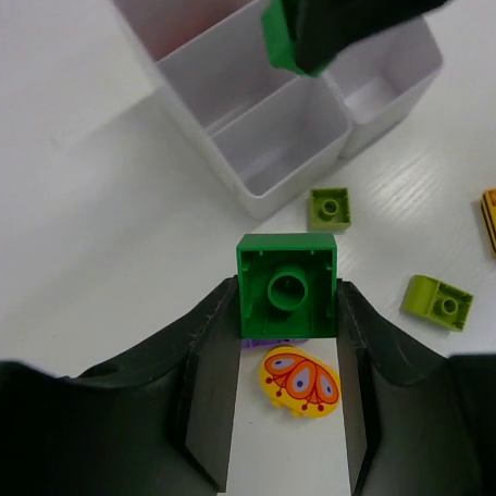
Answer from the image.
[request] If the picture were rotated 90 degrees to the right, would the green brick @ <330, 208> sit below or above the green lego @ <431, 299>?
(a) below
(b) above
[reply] (b) above
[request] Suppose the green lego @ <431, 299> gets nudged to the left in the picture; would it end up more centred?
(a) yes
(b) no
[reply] (a) yes
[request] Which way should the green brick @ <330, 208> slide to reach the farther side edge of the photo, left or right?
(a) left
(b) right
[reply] (a) left
